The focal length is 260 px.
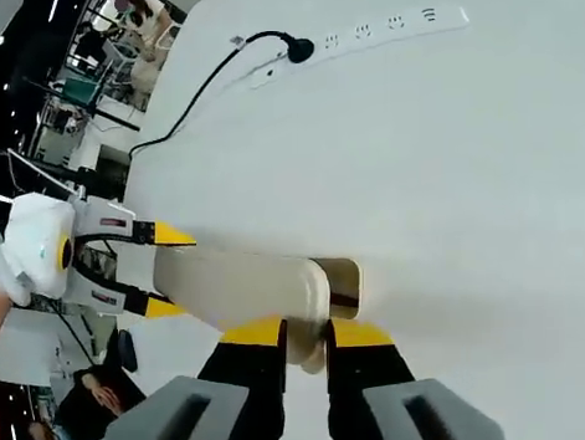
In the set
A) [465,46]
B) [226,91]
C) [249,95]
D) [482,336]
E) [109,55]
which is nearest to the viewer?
[482,336]

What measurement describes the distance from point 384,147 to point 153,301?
10.15 inches

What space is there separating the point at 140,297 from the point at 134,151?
0.534 meters

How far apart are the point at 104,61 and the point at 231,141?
11.392 ft

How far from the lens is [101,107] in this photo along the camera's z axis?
1.543 m

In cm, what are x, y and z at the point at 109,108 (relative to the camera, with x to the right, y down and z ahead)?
(-148.6, -86.0, 160.0)

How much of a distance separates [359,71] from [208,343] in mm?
371

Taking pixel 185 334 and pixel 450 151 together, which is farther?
pixel 185 334

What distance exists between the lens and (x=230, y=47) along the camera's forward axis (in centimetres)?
40.3

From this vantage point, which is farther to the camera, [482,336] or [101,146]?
[101,146]

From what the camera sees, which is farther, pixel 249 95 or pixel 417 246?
pixel 249 95

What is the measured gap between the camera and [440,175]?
0.596 feet

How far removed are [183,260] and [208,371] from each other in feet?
0.506

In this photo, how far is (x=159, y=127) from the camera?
1.680 ft

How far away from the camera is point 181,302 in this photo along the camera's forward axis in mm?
212

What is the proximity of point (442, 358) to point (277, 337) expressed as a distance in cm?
15.0

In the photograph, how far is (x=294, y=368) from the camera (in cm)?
22.8

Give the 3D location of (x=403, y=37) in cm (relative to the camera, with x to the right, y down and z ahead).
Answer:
(11.7, -19.2, 21.1)

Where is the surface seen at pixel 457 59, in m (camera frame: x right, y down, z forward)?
(0.156, -0.149, 0.176)

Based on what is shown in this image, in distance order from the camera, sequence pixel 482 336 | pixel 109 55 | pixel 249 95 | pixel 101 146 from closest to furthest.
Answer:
1. pixel 482 336
2. pixel 249 95
3. pixel 101 146
4. pixel 109 55

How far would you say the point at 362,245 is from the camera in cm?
21.3

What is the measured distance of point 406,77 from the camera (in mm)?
207

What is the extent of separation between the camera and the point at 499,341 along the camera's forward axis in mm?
133
